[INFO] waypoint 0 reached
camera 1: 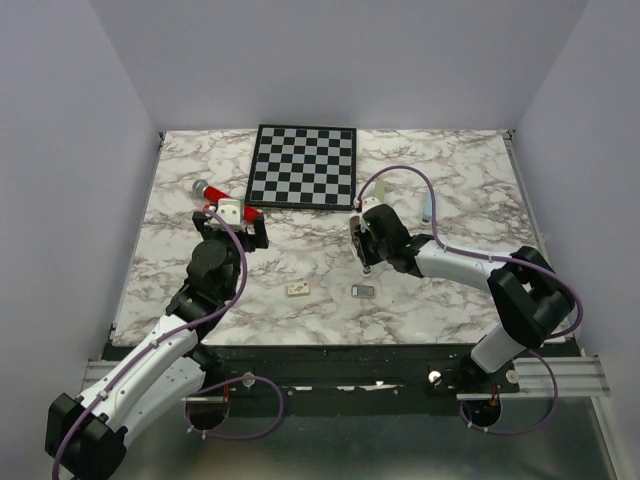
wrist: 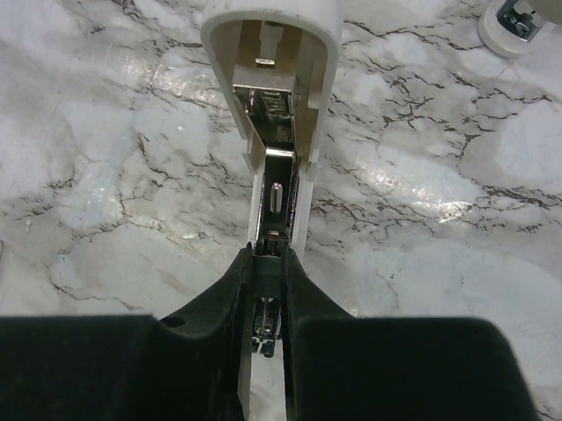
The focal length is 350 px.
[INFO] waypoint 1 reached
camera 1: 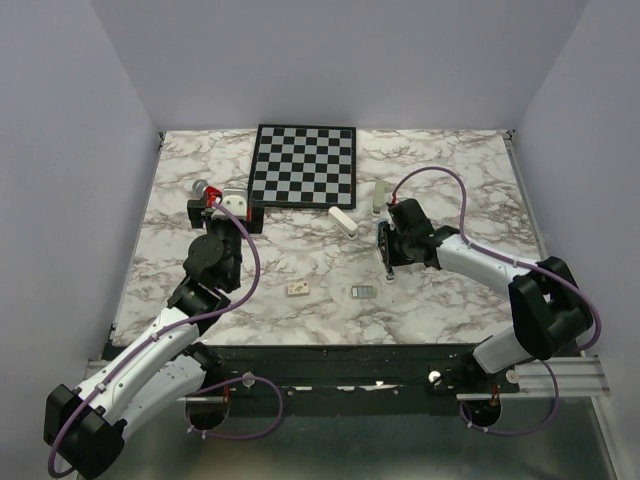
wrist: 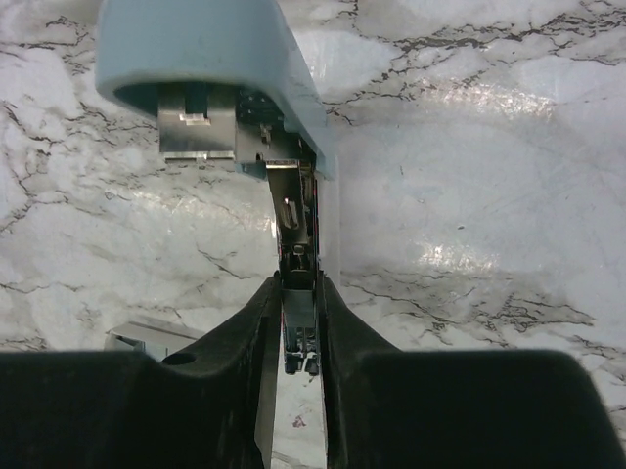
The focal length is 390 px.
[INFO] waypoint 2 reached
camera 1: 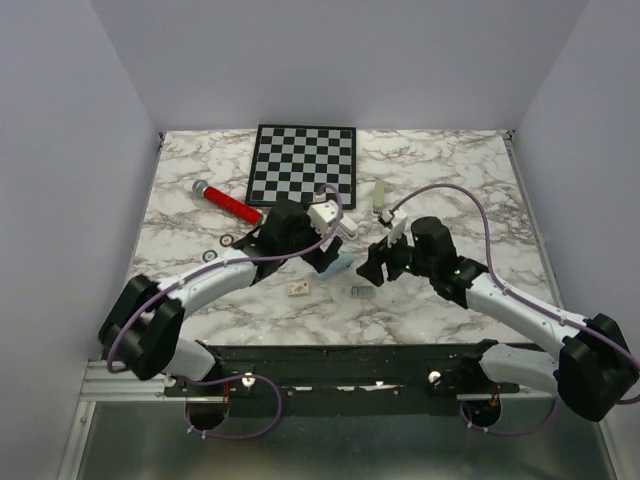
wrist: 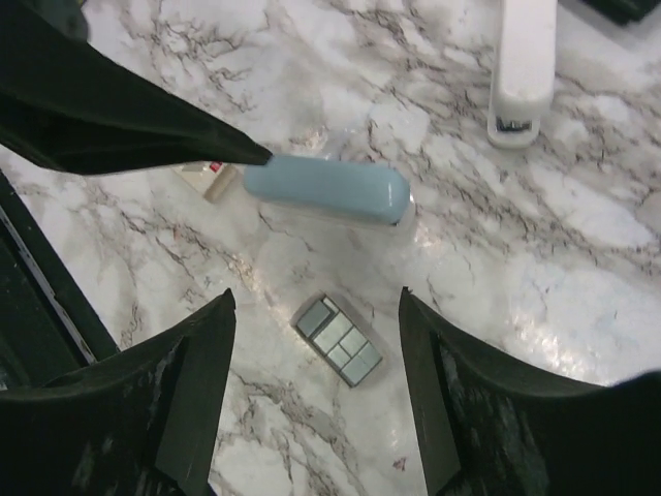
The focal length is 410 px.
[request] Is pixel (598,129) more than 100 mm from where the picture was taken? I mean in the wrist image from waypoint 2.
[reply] yep
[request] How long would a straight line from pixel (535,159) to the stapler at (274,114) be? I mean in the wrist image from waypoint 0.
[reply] about 144 mm
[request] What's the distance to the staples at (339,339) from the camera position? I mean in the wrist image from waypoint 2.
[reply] about 252 mm
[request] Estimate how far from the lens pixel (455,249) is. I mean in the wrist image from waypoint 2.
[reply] about 248 mm
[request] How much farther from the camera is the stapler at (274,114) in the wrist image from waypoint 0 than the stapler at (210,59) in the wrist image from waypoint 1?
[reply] 43 mm
